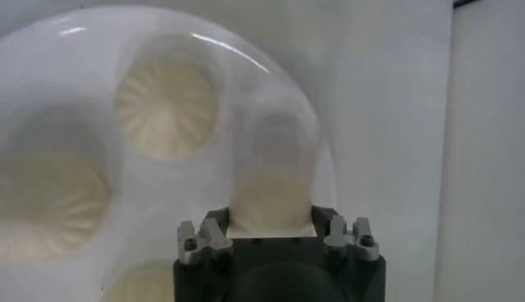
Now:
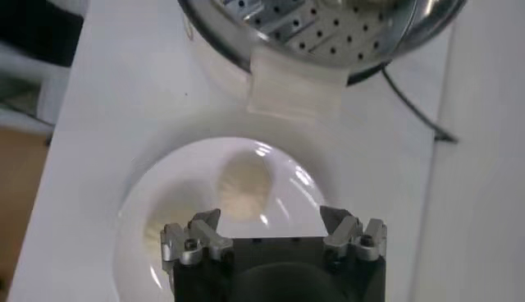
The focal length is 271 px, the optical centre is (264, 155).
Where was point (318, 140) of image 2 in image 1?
[285, 13]
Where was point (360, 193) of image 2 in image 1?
[359, 92]
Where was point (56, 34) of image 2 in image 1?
out of view
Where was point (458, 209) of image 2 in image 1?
[503, 91]
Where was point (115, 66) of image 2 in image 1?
out of view
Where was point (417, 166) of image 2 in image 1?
[433, 43]
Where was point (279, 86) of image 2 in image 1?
out of view
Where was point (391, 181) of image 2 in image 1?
[401, 70]
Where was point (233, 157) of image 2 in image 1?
[137, 48]
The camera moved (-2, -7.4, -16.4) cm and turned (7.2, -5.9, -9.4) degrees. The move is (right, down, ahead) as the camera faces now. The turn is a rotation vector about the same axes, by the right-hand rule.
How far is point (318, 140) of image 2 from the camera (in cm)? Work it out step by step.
In image 1: (285, 13)
Lens distortion: small
Corrected for the turn = (285, 13) rotated by (-7.2, 5.9, 9.4) degrees = (331, 59)
Shift in y = 59 - 140 = -81 px
Pixels from centre = 59 - 155 = -96 px
Depth = (focal length × move down - pixels from centre × move ahead) / shift = (271 × (-7.4) - (-96) × (-16.4)) / (-81) = (-2005.4 - 1574.4) / (-81) = -3579.8 / (-81) = 44.2 cm
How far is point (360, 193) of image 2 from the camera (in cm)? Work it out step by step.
In image 1: (359, 92)
Lens distortion: small
Corrected for the turn = (359, 92) rotated by (-7.2, 5.9, 9.4) degrees = (396, 144)
Shift in y = 144 - 193 = -49 px
Pixels from centre = 144 - 155 = -11 px
Depth = (focal length × move down - pixels from centre × move ahead) / shift = (271 × (-7.4) - (-11) × (-16.4)) / (-49) = (-2005.4 - 180.4) / (-49) = -2185.8 / (-49) = 44.6 cm
